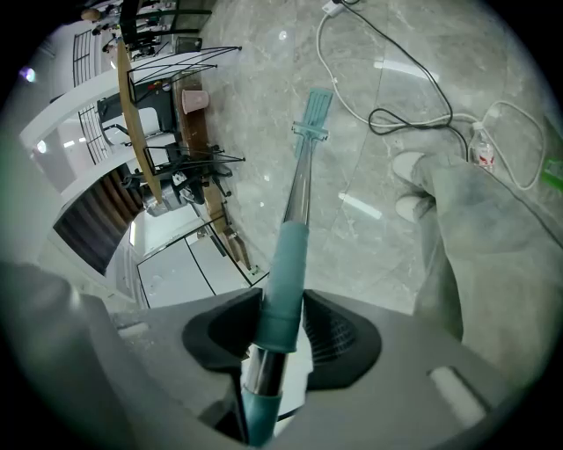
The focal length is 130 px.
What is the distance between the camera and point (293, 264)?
10.9 centimetres

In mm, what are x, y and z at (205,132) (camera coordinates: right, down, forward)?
(-994, -1186, 1380)

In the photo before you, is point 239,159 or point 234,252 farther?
point 234,252

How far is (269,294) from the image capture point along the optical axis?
100mm

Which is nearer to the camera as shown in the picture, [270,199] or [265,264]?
[270,199]

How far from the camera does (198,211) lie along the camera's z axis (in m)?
3.80

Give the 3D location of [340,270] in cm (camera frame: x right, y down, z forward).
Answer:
(39.6, 31.6, 82.7)

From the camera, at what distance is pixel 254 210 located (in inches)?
54.54

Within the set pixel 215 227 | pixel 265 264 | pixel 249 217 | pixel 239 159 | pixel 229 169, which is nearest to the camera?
pixel 239 159

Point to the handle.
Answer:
(295, 228)

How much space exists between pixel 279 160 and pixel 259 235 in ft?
3.37

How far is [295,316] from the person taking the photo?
0.302 feet

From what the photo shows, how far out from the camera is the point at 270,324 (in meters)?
0.09

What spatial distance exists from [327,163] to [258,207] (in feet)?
2.81

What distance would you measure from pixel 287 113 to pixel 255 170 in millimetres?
533

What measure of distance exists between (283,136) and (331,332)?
0.82 m

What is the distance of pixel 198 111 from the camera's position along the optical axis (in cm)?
116.7

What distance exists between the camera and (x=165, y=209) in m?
2.27
